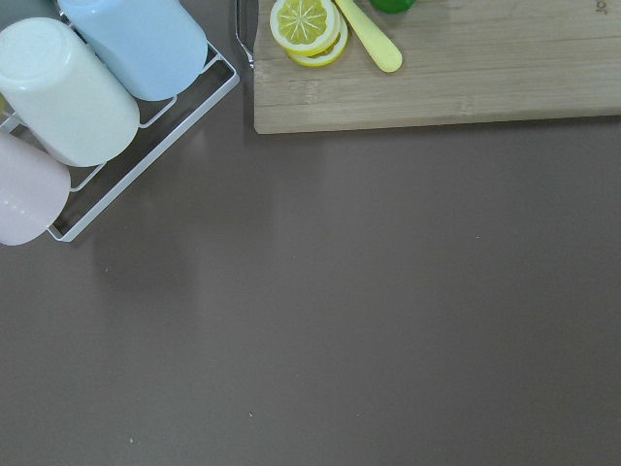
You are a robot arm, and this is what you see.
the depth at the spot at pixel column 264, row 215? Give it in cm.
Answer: Approximately 41.2 centimeters
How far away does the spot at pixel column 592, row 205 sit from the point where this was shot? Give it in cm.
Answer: Approximately 38.2 centimeters
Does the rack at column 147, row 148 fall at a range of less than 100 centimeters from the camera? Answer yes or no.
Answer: Yes
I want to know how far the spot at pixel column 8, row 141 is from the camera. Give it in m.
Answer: Approximately 0.311 meters
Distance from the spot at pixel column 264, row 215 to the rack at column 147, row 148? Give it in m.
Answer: Approximately 0.131 meters
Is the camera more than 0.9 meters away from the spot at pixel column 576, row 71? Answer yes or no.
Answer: No
